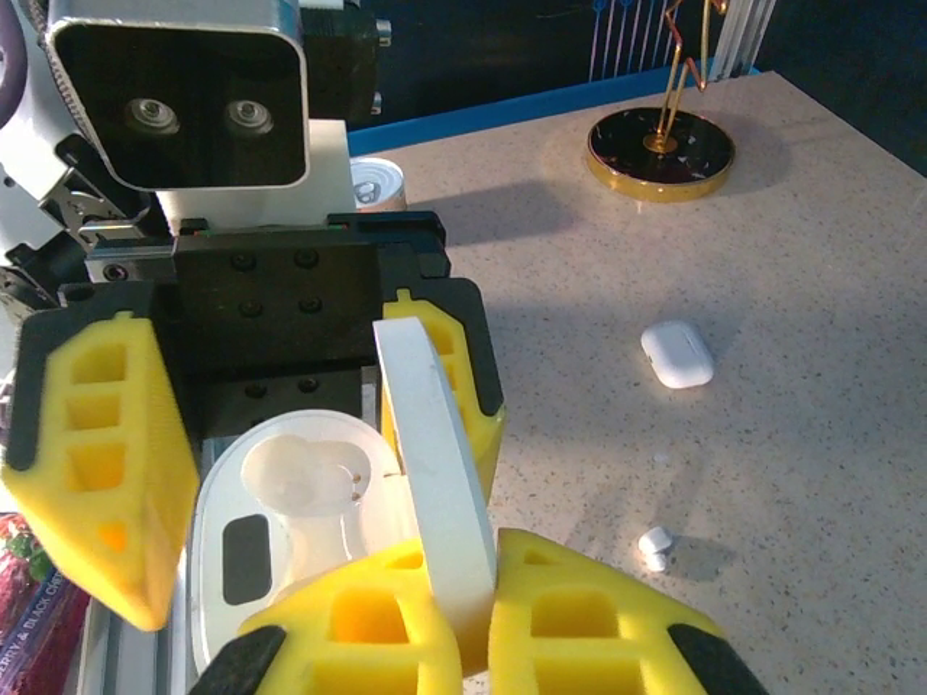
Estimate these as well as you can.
the closed white pill-shaped case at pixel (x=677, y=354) lateral position vs fingertips ... 159mm right.
gripper advance to level with the closed white pill-shaped case ... 321mm.
end-effector offset to the hinged white lid ... 7mm left / 27mm up / 2mm back.
